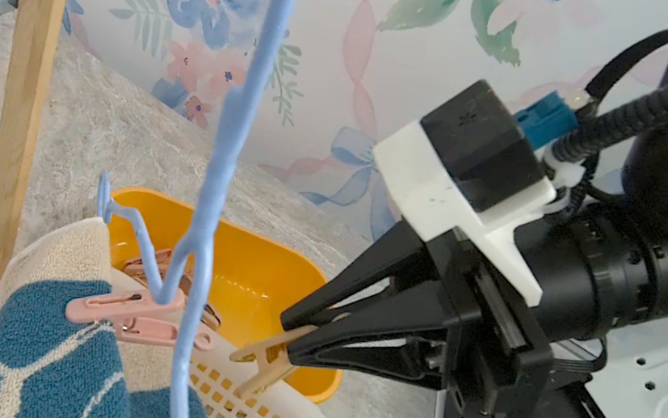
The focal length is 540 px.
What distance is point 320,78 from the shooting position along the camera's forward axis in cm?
74.5

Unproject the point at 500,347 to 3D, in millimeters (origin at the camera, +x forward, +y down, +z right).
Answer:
(264, 56, 67)

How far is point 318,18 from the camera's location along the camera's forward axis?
707 millimetres

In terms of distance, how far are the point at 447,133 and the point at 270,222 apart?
512mm

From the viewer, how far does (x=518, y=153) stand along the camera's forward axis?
0.198 m

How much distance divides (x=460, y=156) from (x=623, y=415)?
36.7cm

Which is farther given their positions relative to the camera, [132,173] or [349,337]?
[132,173]

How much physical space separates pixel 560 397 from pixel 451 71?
368 millimetres

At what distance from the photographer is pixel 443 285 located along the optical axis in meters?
0.264

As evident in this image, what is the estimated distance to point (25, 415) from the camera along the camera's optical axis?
189 mm

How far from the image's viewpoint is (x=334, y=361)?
278 mm

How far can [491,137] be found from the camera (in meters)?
0.200

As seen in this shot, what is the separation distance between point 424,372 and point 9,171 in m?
0.285

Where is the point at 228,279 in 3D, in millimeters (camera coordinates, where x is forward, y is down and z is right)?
(568, 71, -114)

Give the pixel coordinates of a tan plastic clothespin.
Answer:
(271, 376)

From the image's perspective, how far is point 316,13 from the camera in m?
0.704

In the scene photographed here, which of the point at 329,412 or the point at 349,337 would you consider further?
the point at 329,412

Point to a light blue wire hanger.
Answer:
[255, 59]

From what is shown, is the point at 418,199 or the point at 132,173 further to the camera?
the point at 132,173
